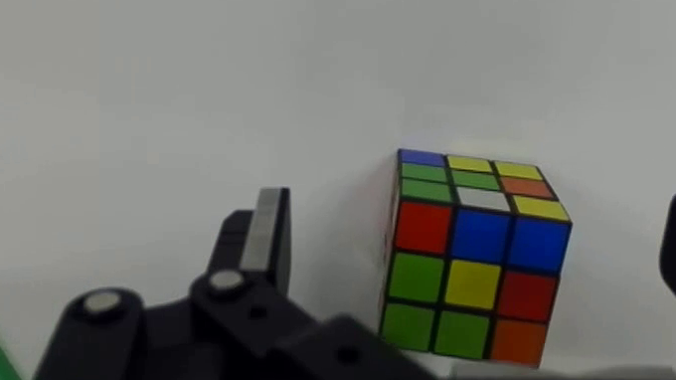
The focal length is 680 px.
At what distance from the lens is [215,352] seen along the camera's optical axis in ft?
0.372

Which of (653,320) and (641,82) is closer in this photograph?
(641,82)

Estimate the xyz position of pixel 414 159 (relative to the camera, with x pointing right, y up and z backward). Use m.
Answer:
(0.028, 0.011, -0.250)

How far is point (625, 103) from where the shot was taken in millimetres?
251

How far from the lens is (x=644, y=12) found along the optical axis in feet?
0.785

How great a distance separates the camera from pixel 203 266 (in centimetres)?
28.7

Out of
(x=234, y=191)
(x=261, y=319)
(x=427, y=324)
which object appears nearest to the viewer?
(x=261, y=319)

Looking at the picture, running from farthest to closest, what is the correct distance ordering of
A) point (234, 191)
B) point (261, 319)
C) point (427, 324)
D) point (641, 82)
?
point (234, 191) → point (641, 82) → point (427, 324) → point (261, 319)

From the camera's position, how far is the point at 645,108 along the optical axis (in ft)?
0.826

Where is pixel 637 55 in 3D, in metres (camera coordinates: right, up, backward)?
(0.108, 0.049, -0.245)

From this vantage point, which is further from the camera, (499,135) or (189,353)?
(499,135)

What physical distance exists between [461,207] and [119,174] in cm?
14.1

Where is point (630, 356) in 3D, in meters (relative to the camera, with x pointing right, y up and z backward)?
(0.121, -0.068, -0.289)

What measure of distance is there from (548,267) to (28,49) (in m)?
0.205

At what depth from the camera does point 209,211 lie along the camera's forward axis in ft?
0.910

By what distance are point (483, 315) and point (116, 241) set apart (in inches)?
6.03

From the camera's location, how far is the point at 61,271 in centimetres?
29.1

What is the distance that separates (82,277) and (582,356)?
21.3 centimetres

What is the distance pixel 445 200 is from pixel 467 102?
0.056 meters

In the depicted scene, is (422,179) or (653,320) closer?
(422,179)

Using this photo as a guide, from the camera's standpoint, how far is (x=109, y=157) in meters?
0.272

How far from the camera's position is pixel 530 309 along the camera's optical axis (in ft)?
0.728
